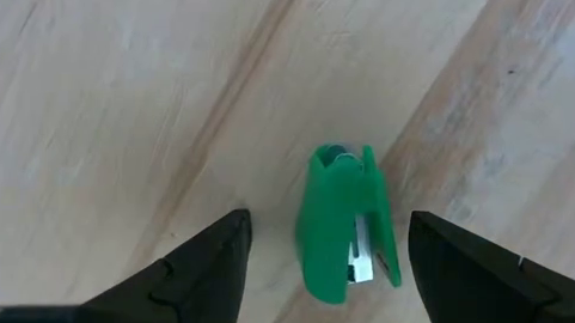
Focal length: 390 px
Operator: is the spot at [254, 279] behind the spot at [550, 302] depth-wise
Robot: yes
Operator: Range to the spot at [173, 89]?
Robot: 9.9 centimeters
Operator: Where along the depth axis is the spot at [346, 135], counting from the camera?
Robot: 10.6 centimeters
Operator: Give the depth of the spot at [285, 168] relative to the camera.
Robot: 10.7 centimeters
